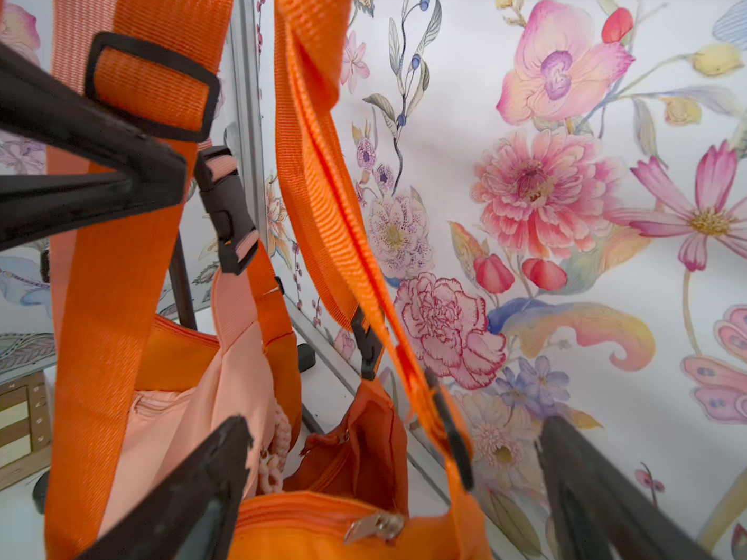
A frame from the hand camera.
The gripper's remaining advance to be level with the strap at (174, 7) is 88 millimeters.
The lateral offset of the strap at (174, 7) from the gripper fingertips is 81 millimeters to the left.
